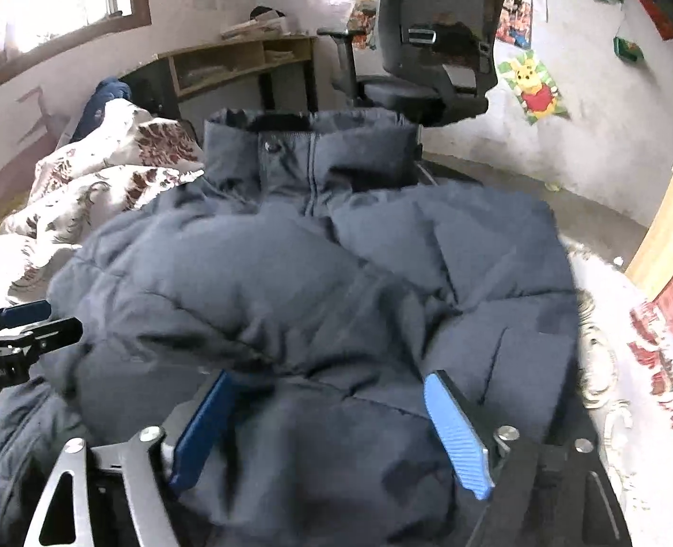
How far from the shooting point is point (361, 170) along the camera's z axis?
0.910 ft

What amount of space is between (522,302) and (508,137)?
163.6 centimetres

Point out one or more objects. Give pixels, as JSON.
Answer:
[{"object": "patterned sheet", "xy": [667, 346]}, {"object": "jacket", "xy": [287, 260]}]

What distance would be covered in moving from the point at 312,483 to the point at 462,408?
0.06 meters

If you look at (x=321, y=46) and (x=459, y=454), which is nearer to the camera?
(x=459, y=454)

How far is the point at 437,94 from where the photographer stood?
2.158 feet

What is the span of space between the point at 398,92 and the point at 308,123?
1.698ft

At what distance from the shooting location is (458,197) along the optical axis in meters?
0.23

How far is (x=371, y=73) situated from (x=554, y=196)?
120.3 centimetres

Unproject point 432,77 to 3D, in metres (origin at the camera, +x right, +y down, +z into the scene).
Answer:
(0.260, -0.533, 0.627)

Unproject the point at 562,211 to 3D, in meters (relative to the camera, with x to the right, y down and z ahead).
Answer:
(1.156, -0.344, 1.146)

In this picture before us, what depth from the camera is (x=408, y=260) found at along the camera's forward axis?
0.558 feet

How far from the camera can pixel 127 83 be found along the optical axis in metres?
0.52

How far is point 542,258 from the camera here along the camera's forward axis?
16.5 centimetres

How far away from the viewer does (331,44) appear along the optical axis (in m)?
1.26

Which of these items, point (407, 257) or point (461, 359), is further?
point (407, 257)

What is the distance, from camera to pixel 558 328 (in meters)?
0.14

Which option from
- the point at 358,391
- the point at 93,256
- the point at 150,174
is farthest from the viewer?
the point at 150,174
